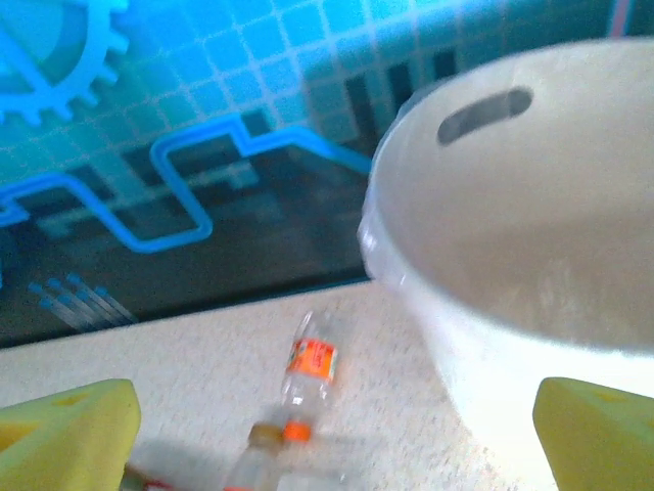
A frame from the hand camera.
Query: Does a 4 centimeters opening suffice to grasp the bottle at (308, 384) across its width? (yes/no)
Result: no
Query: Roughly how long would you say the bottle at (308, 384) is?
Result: 15.9 centimeters
